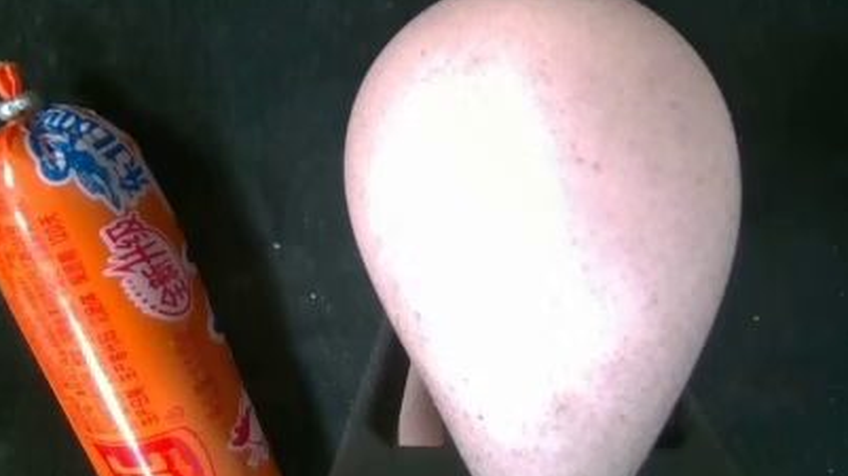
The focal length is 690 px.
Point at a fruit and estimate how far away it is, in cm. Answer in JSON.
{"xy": [544, 276], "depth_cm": 7.2}
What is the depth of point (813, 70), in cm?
10.5
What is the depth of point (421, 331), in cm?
8.0
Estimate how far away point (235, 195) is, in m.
0.117
